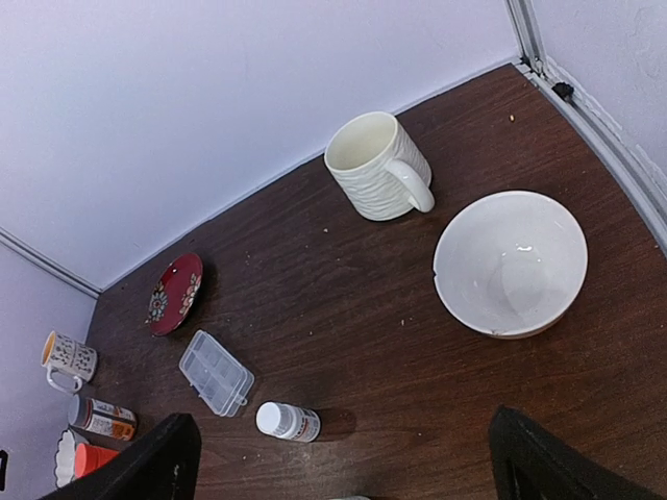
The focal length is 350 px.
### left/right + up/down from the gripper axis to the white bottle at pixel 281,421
left 0.050 m and down 0.156 m

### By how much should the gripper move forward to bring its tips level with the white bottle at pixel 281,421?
approximately 0.128 m

